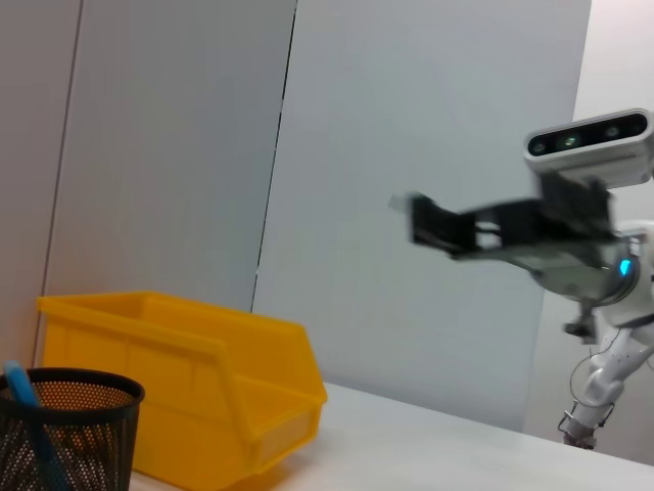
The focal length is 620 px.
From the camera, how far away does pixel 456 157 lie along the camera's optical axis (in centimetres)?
83.1

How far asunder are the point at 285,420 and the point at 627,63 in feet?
7.362

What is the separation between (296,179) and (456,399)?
0.376 meters

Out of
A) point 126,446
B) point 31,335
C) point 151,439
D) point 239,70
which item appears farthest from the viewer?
point 239,70

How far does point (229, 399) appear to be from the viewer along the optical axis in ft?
1.470

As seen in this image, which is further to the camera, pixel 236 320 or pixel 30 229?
pixel 236 320

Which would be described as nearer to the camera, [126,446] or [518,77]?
[126,446]

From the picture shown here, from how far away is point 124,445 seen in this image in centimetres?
34.2

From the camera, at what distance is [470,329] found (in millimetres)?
828

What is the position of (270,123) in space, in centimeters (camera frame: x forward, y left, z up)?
(88.3, 7.2, 17.7)

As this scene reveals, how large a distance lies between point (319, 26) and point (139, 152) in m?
0.377

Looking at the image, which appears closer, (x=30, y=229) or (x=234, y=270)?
(x=30, y=229)

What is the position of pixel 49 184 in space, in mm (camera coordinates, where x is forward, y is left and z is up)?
(539, 233, 55)

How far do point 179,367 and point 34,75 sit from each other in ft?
0.870

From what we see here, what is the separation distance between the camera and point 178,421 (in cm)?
47.0

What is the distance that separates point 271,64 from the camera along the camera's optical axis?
2.816ft

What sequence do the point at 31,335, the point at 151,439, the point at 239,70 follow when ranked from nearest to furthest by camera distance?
1. the point at 151,439
2. the point at 31,335
3. the point at 239,70

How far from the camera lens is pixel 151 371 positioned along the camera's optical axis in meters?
0.477

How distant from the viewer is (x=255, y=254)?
2.978 feet

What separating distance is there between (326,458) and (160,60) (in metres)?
0.430

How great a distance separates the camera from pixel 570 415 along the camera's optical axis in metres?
1.869

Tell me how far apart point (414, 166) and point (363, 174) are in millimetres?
72

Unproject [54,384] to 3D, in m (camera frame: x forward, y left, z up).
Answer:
(0.384, 0.162, -0.083)
